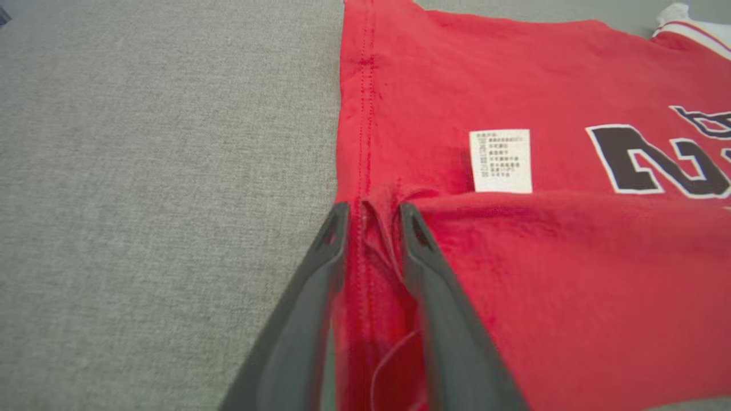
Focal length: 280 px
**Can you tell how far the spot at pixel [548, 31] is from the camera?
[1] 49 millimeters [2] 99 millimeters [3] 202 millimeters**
[3]

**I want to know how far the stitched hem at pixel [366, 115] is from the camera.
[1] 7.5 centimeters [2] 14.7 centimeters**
[2]

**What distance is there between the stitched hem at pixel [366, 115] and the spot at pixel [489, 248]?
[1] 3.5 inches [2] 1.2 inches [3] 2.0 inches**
[1]

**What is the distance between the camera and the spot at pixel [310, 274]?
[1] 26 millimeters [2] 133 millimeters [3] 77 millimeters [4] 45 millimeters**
[3]

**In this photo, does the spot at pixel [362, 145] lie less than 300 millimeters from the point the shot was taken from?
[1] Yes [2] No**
[1]

